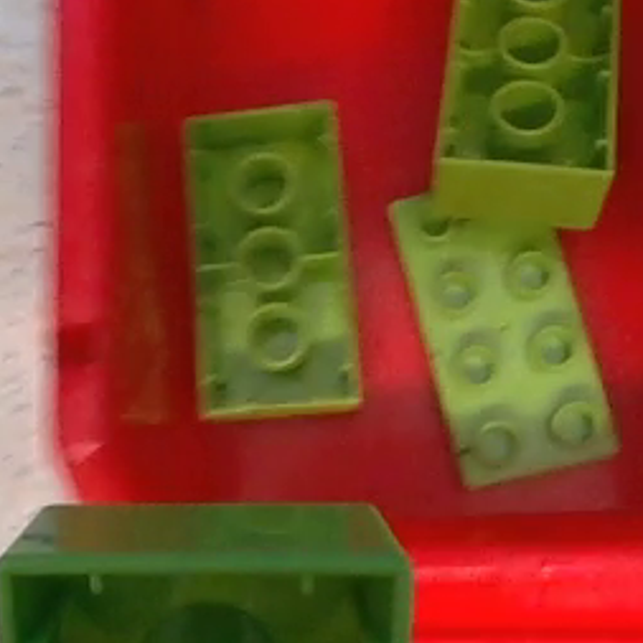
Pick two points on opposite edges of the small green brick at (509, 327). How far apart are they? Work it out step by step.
True size ≈ 3.1 cm
Edge pixels: (428, 351), (577, 308)
Size in pixels = √((577 − 428)² + (351 − 308)²) = 155 px
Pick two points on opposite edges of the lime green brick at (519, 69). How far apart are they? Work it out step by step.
True size ≈ 3.2 cm
Edge pixels: (447, 64), (617, 77)
Size in pixels = √((617 − 447)² + (77 − 64)²) = 170 px
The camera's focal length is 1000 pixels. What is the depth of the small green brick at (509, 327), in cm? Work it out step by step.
Depth = focal length × true size ÷ size in pixels = 1000 × 3.1 ÷ 155 = 20.0 cm
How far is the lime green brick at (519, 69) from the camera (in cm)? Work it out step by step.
Depth = focal length × true size ÷ size in pixels = 1000 × 3.2 ÷ 170 = 18.8 cm
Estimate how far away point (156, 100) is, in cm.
19.3
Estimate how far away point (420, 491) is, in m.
0.215
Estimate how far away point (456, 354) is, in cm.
20.8
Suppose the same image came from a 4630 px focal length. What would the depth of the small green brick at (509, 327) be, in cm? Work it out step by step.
Depth = focal length × true size ÷ size in pixels = 4630 × 3.1 ÷ 155 = 92.6 cm
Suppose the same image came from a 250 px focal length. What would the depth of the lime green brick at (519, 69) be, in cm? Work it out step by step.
Depth = focal length × true size ÷ size in pixels = 250 × 3.2 ÷ 170 = 4.7 cm
